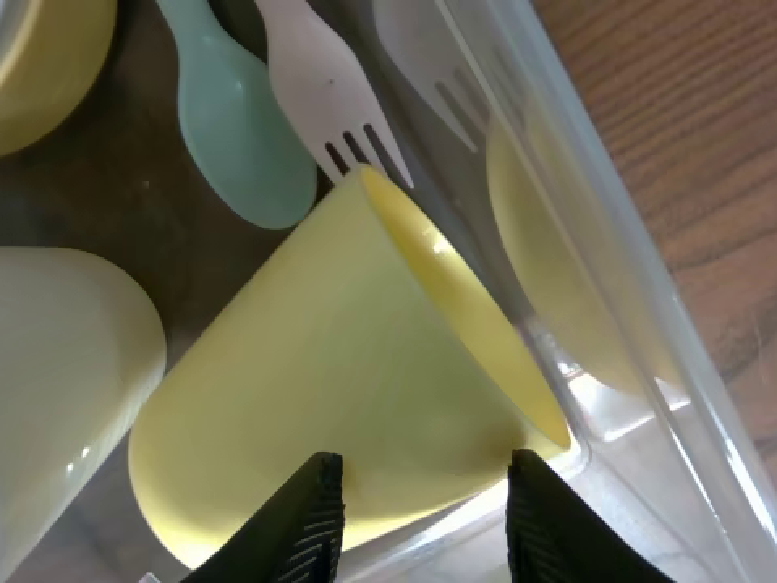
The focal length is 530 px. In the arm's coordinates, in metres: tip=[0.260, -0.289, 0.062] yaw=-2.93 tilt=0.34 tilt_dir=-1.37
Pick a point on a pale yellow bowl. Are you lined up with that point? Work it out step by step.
Pale yellow bowl: at (360, 361)
Going straight down, the gripper lands at: (408, 374)
Gap right in the image ~ -0.009 m
Gap up in the image ~ 0.021 m
Image right, in the arm's axes = (cos(yaw), sin(yaw)) = (cos(-2.93), sin(-2.93)) = (-0.978, -0.210)
Image up, in the arm's axes = (-sin(yaw), cos(yaw)) = (0.210, -0.978)
Move = gap right * image right + gap up * image up = -0.009 * (-0.978, -0.210) + 0.021 * (0.210, -0.978) = (0.013, -0.019) m
Goal = tip + move = (0.260, -0.289) + (0.013, -0.019) = (0.273, -0.308) m
Length of the move = sqrt(0.013**2 + (-0.019)**2) = 0.023 m
Lined up (within 0.02 m)? 0.023 >= 0.02, so no
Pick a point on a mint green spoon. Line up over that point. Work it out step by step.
Mint green spoon: at (251, 156)
Going straight down, the gripper lands at: (408, 374)
Gap right in the image ~ -0.044 m
Gap up in the image ~ 0.066 m
Image right, in the arm's axes = (cos(yaw), sin(yaw)) = (cos(-2.93), sin(-2.93)) = (-0.978, -0.210)
Image up, in the arm's axes = (-sin(yaw), cos(yaw)) = (0.210, -0.978)
Move = gap right * image right + gap up * image up = -0.044 * (-0.978, -0.210) + 0.066 * (0.210, -0.978) = (0.057, -0.055) m
Goal = tip + move = (0.260, -0.289) + (0.057, -0.055) = (0.317, -0.344) m
Length of the move = sqrt(0.057**2 + (-0.055)**2) = 0.079 m
Lined up before the move (within 0.02 m)? 0.079 >= 0.02, so no
